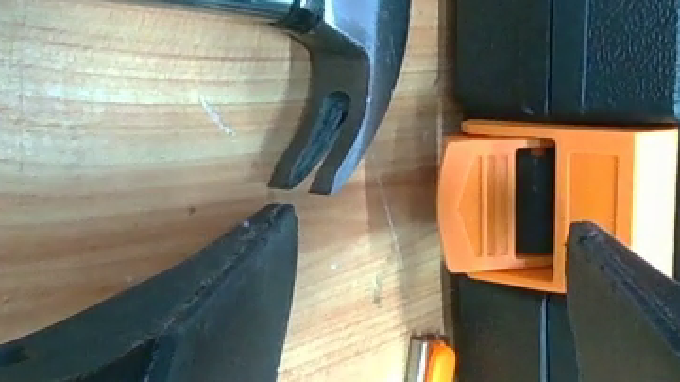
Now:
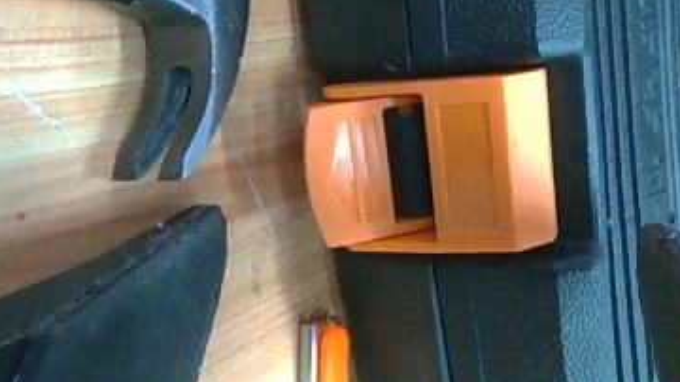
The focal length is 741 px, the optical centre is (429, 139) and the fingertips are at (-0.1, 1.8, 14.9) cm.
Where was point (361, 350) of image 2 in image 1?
[466, 372]
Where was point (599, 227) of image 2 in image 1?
out of view
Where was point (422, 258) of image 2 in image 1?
[535, 293]
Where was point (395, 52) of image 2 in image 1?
[534, 96]
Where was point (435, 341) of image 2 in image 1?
[538, 373]
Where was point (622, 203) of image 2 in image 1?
out of view
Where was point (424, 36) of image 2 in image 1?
[563, 85]
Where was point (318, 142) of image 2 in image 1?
[451, 173]
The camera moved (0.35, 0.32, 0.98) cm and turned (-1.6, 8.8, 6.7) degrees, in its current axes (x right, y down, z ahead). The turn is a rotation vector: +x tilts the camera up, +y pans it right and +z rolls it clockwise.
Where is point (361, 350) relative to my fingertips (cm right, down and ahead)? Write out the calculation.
Same point in image 1: (466, 372)
Lens distortion: small
Corrected for the turn = (466, 372) rotated by (1.6, -8.8, -6.7) degrees = (378, 351)
Shift in x = 378 − 361 = 17 px
Pixels from centre = 378 − 429 = -51 px
Depth = (focal length × move right − pixels from centre × move ahead) / shift = (741 × 0.35 − (-51) × 0.98) / 17 = (259.35 − (-49.98)) / 17 = 309.33 / 17 = 18.2 cm
Right of the camera = (x − centre x) × depth / focal length = (361 − 429) × 18.2 / 741 = -1.7 cm
Down from the camera = (y − centre y) × depth / focal length = (350 − 139) × 18.2 / 741 = 5.2 cm
From the fingertips = (right, down, depth) − fingertips = (-1.7, 5.2, 18.2) − (-0.1, 1.8, 14.9) = (-1.6, 3.4, 3.3) cm
Would closing now pinch that exact spot? no
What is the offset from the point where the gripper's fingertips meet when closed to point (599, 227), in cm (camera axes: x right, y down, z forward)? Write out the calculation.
Same point in image 1: out of view, so can't triangulate
Estimated depth ≈ 15.9 cm
Right of the camera = (x − centre x) × depth / focal length = (599 − 429) × 15.9 / 741 = 3.6 cm
Down from the camera = (y − centre y) × depth / focal length = (227 − 139) × 15.9 / 741 = 1.9 cm
From the fingertips = (right, down, depth) − fingertips = (3.6, 1.9, 15.9) − (-0.1, 1.8, 14.9) = (3.7, 0.1, 1.0) cm
Would closing now pinch that exact spot? maybe
